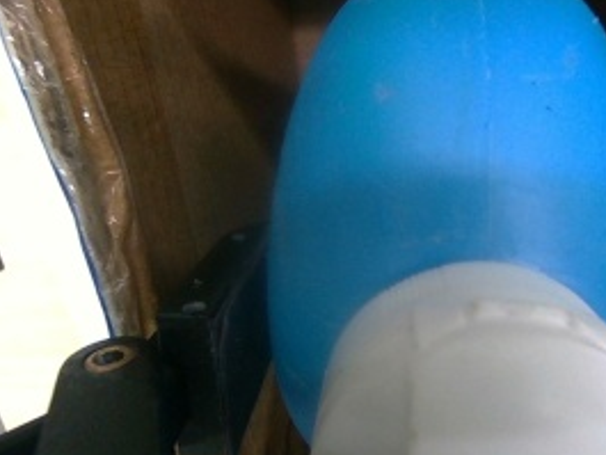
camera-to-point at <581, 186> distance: 63mm
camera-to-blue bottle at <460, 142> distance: 63mm
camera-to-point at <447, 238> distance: 64mm
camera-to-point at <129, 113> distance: 66mm
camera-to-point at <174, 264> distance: 75mm
